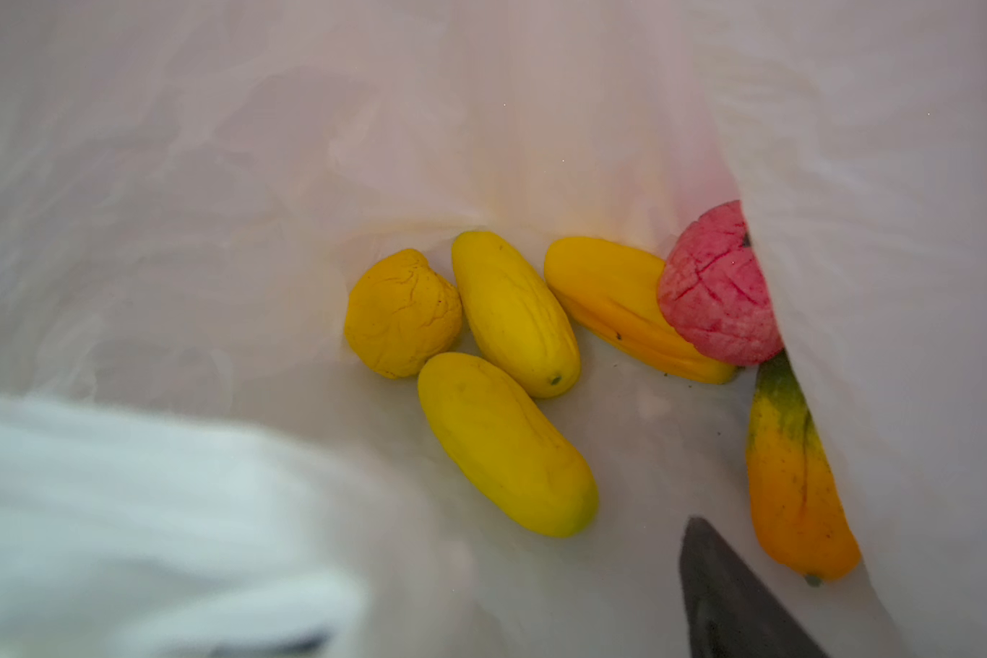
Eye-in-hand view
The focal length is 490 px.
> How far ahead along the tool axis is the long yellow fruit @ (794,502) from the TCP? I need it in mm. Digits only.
81
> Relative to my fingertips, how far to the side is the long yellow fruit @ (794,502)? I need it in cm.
right by 11.9
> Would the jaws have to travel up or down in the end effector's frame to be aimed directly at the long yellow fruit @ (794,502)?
down
